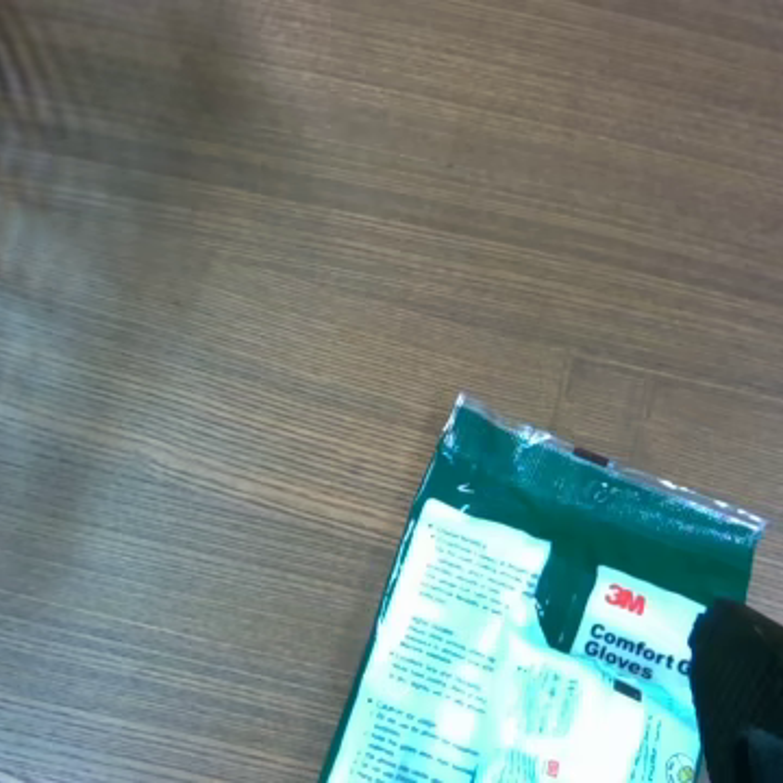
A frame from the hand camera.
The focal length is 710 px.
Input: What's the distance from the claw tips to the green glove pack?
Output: 0.204 m.
